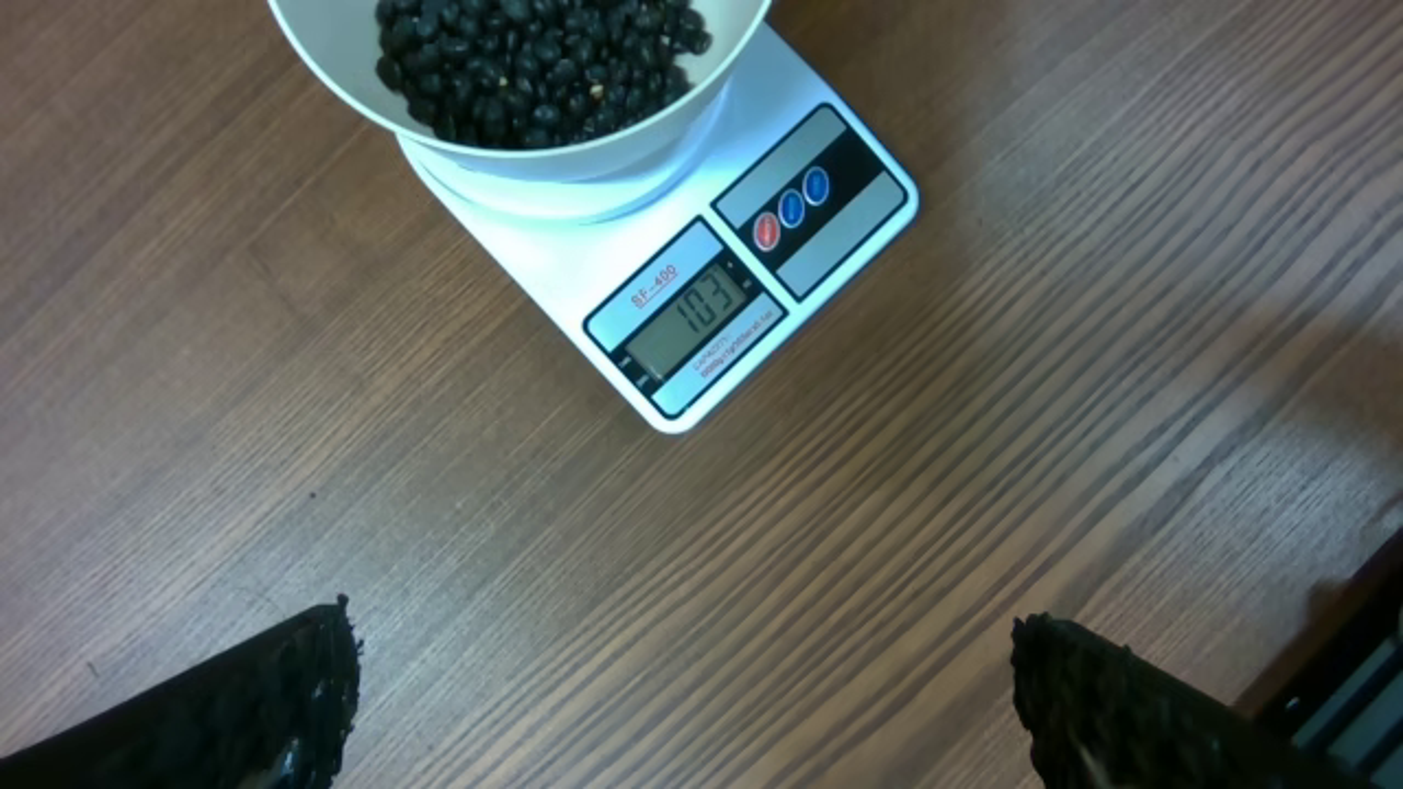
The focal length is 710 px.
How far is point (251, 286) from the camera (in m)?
0.310
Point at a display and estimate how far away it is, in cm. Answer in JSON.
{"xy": [709, 299], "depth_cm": 29.4}
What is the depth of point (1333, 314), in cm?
31.9
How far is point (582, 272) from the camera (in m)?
0.289
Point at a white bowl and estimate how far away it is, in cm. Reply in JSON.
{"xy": [338, 47], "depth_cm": 23.6}
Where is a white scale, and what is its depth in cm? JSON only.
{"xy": [680, 259], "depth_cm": 29.3}
